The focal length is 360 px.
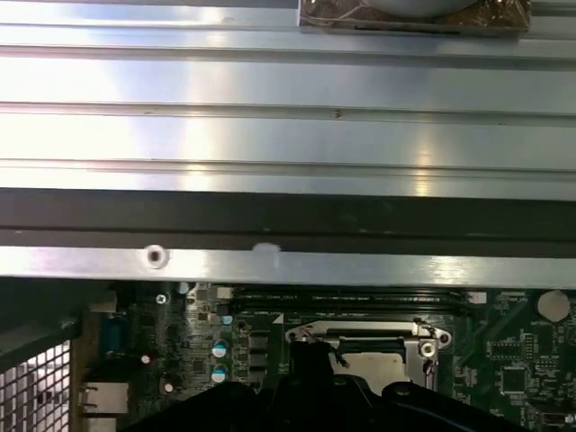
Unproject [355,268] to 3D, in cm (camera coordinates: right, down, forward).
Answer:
(1.4, 1.0, 7.4)

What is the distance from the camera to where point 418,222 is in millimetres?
73

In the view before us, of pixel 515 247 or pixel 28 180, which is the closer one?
pixel 515 247

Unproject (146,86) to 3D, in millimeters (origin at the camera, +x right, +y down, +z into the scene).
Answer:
(-98, -94, 249)

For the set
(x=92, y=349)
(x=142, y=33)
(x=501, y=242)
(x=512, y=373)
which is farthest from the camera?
(x=142, y=33)

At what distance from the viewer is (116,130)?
9.85 inches

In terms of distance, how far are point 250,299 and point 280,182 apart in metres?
0.09

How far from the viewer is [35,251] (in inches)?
2.91

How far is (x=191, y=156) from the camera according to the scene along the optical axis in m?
0.25

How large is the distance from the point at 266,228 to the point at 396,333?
176 millimetres

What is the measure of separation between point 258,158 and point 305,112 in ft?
0.15

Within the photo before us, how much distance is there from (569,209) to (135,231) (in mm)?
90

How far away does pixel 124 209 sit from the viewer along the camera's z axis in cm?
7.3

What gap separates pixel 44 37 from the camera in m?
0.24

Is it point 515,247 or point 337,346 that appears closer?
point 515,247

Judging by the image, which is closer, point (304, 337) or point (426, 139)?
point (304, 337)

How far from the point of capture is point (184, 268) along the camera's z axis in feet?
0.24

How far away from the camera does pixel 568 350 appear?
22.2 centimetres

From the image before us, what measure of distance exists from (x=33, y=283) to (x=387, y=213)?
0.12 metres

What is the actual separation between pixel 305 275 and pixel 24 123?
0.27 meters

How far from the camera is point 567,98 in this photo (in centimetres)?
25.1

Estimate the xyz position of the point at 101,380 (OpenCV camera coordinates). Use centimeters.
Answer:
(-10.1, 8.7, 19.3)

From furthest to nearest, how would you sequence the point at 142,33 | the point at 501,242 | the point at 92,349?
1. the point at 142,33
2. the point at 92,349
3. the point at 501,242
